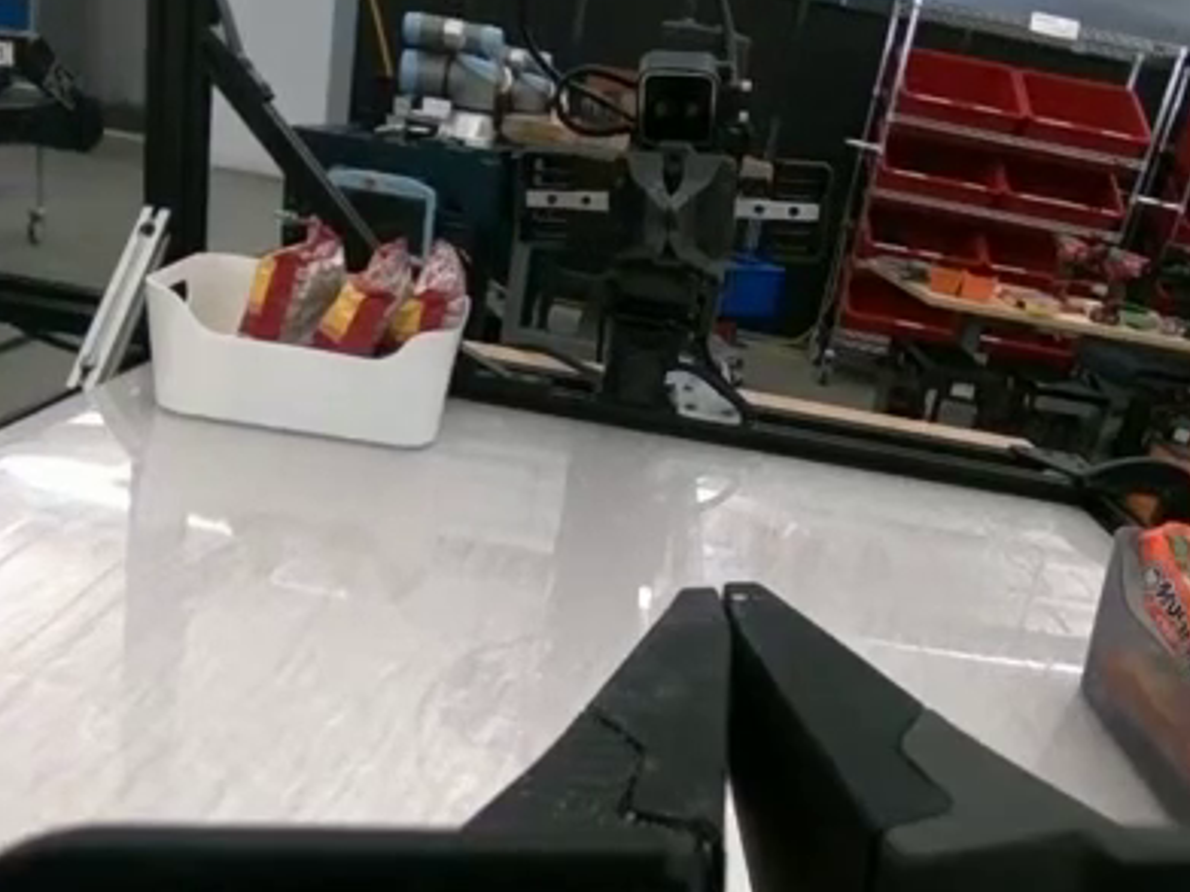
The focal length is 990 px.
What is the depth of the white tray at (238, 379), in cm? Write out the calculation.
True span ≈ 18.1 cm
Edges: (150, 325), (447, 373)
Span in pixels = √((447 − 150)² + (373 − 325)²) = 301 px
Distance from the camera = focal length × true span ÷ span in pixels = 990 × 18.1 ÷ 301 = 59.5 cm
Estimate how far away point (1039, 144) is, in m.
4.060
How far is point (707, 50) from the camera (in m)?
0.610
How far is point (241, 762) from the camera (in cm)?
33.3
